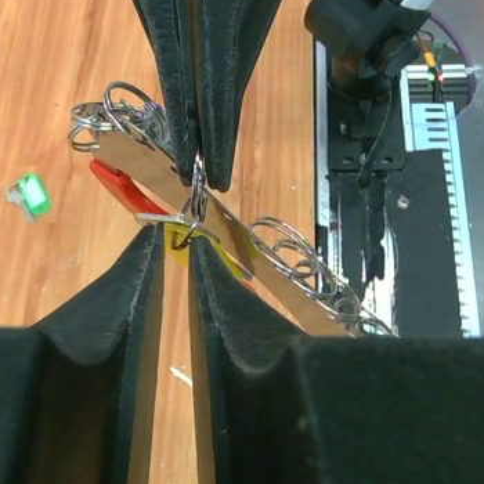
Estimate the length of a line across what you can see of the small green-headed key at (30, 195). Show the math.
True size ≈ 4.9 cm
Edge pixels: (16, 180), (46, 213)
Apparent size = √((46 − 16)² + (213 − 180)²) = 45 px
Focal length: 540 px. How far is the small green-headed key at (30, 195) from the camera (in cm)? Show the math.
Distance from the camera = focal length × true size / apparent size = 540 × 4.9 / 45 = 58.8 cm
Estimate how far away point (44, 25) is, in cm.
65.8
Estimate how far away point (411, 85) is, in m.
0.540
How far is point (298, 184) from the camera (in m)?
0.523
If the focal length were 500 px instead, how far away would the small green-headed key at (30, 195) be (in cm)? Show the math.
Distance from the camera = focal length × true size / apparent size = 500 × 4.9 / 45 = 54.4 cm
